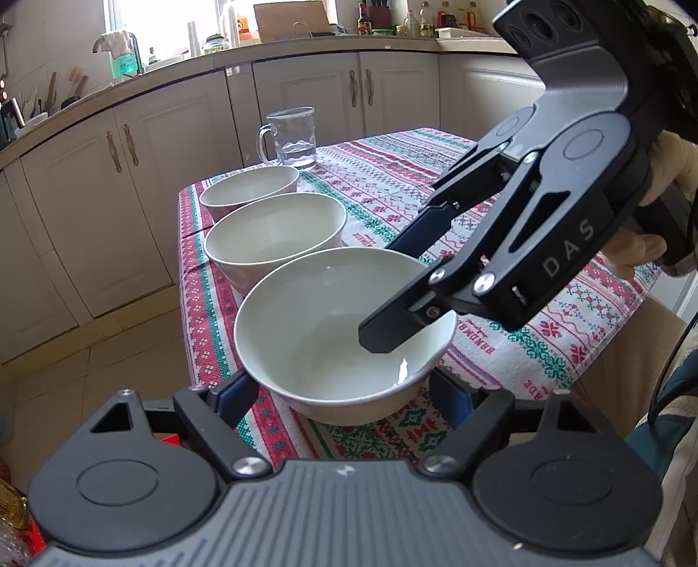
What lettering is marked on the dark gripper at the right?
It has the letters "DAS" on it in a light colour.
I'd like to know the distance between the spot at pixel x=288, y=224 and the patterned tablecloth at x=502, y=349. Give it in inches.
8 in
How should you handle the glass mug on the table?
Grip it gently and keep it upright, since it could break or spill.
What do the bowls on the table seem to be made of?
They seem to be made of glazed white ceramic.
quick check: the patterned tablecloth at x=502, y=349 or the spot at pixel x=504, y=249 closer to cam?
the spot at pixel x=504, y=249
